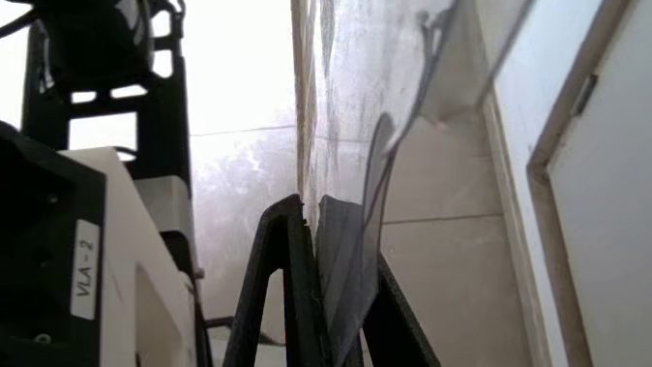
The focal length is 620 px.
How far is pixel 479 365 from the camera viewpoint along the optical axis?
1.317 metres

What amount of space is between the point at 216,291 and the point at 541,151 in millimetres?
749

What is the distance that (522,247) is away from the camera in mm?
1365

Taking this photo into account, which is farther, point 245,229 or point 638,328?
point 245,229

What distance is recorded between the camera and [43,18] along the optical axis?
52.7 centimetres

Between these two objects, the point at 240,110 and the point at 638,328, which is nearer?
the point at 638,328

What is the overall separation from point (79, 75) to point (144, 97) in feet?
0.205

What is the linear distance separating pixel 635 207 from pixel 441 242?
560mm

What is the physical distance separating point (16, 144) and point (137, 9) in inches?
15.19

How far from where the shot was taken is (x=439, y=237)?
4.796ft

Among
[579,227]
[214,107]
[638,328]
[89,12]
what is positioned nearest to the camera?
[89,12]

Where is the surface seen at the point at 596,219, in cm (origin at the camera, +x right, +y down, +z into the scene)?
(43.3, 6.0, 106.9)

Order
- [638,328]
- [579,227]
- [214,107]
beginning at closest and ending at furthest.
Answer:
[638,328] → [579,227] → [214,107]

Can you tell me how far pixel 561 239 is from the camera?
123.7 centimetres

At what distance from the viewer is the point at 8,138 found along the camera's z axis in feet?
0.752

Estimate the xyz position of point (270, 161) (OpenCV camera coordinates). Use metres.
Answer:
(-0.146, -0.056, 1.589)

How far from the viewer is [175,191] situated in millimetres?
525

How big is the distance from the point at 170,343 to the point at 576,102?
2.965ft

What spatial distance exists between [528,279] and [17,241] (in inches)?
48.80

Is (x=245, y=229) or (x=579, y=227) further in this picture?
(x=245, y=229)

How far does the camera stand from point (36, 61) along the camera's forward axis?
604 mm

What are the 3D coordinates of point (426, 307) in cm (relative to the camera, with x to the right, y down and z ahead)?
(21.2, 26.9, 138.2)

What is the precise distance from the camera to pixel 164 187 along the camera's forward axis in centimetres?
52.7
